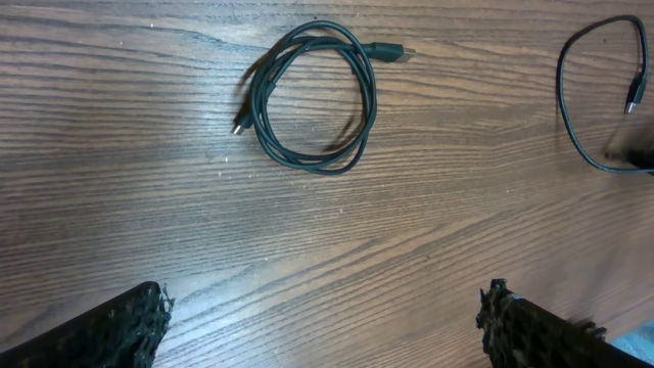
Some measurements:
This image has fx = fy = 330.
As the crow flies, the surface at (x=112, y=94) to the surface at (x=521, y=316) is 21.7 cm.
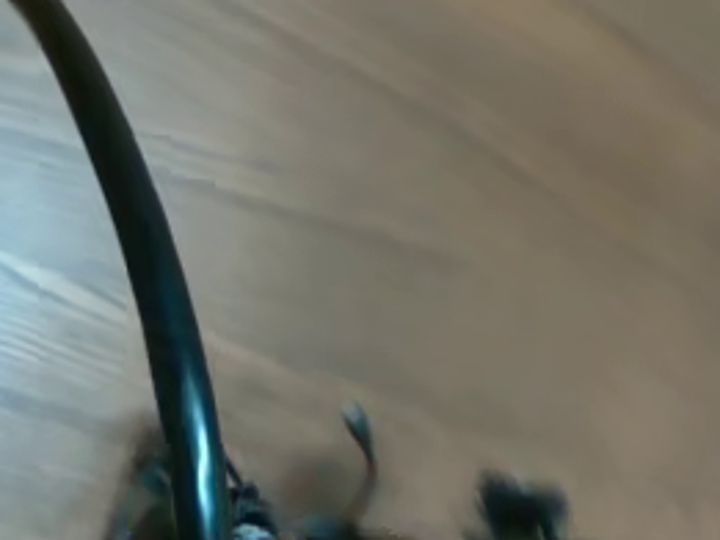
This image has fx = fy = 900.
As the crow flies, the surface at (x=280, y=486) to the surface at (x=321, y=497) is 3.5 cm.
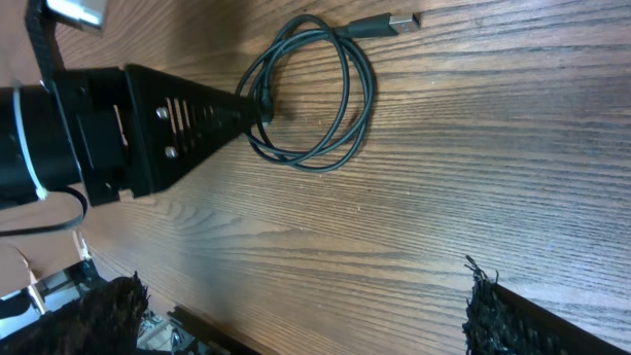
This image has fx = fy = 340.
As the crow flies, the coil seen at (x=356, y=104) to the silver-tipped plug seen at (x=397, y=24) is 5.8 cm.
